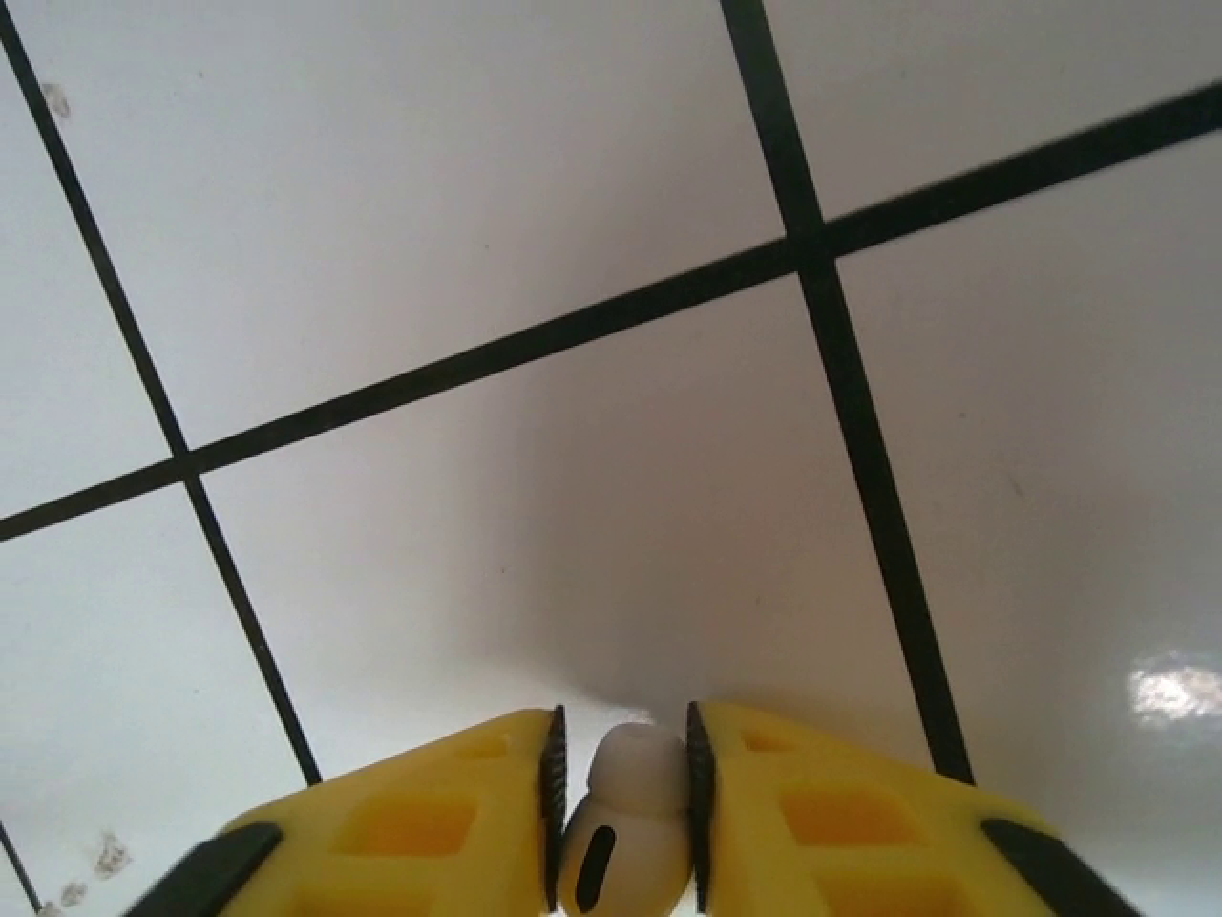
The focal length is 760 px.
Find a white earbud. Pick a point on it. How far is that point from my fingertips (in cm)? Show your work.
Where the fingertips would meet: at (627, 744), depth ~ 9.3 cm
White earbud: at (629, 849), depth ~ 8.8 cm
Forward = object depth - fingertip depth = 8.8 - 9.3 = -0.5 cm
Right of the fingertips ~ 0.0 cm
Down from the fingertips ~ 1.1 cm
Straight-line distance = sqrt(forward**2 + right**2 + down**2) = sqrt((-0.5)**2 + 0.0**2 + 1.1**2) = 1.2 cm
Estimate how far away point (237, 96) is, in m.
0.099
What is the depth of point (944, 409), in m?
0.078
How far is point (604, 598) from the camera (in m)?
0.098
